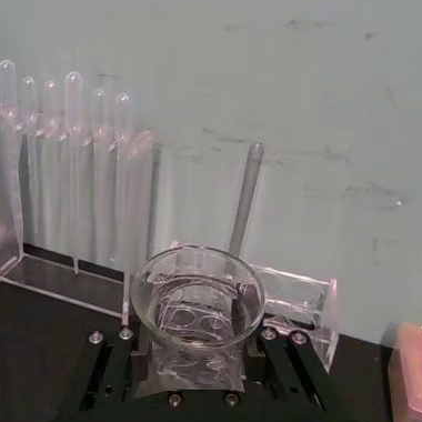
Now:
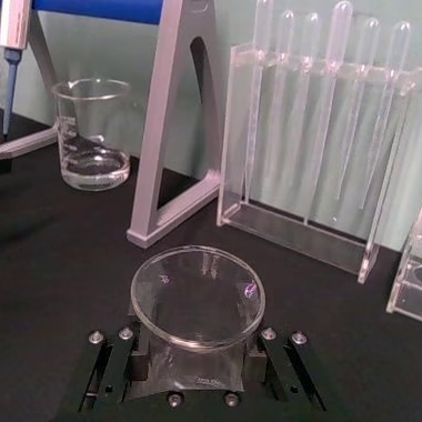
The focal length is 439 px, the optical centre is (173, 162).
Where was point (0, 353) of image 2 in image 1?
out of view
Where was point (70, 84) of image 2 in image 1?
out of view
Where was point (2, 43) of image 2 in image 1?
out of view
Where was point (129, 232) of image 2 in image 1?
out of view
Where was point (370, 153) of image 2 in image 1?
[129, 200]
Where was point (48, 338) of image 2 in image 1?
out of view
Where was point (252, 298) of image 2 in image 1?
on the gripper
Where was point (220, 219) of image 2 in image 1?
out of view
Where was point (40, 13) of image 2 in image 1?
out of view
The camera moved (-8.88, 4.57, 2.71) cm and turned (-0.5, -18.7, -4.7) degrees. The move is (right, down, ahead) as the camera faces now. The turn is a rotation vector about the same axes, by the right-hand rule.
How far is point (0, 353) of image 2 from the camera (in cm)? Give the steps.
Same point in image 1: out of view, so can't triangulate
Depth by eye ≈ 30.8 cm
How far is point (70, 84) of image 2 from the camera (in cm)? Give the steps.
Same point in image 1: out of view, so can't triangulate
Depth by eye ≈ 54.5 cm
